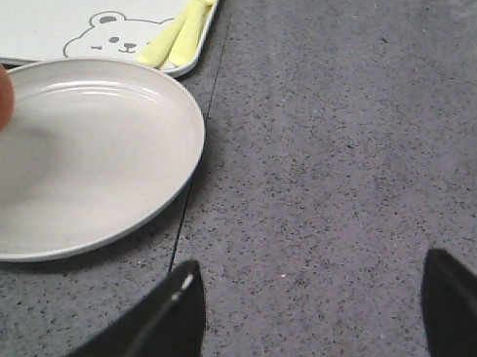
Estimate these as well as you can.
For alignment with the off-white plate at [102, 137], what lateral step should the arm take?
=> Left by 16.9 centimeters.
How much approach distance remains between the fingertips and the off-white plate at [102, 137]?
=> Roughly 26.7 centimeters.
